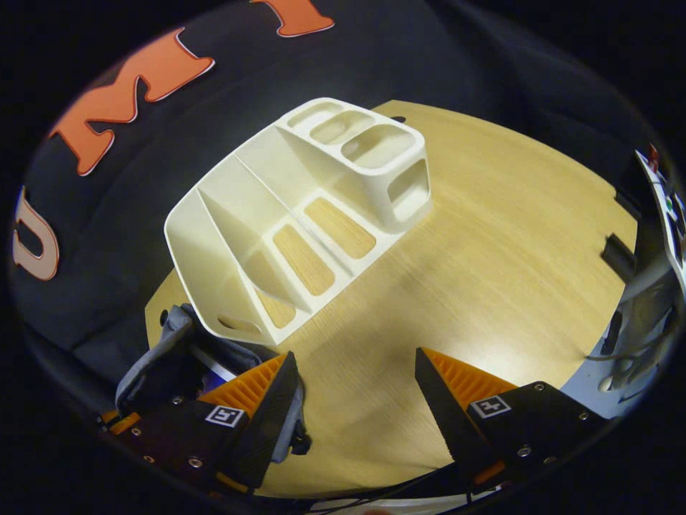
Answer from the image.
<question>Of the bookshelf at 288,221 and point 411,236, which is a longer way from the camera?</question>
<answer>the bookshelf at 288,221</answer>
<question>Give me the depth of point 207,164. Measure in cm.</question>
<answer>approx. 41.7 centimeters</answer>
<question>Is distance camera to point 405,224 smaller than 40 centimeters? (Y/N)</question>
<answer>Y</answer>
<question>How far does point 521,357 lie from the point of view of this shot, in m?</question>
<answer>approx. 0.189 meters</answer>
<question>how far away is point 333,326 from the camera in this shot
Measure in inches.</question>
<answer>approx. 11.9 inches</answer>
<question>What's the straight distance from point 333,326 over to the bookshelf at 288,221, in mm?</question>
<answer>approx. 240 millimeters</answer>
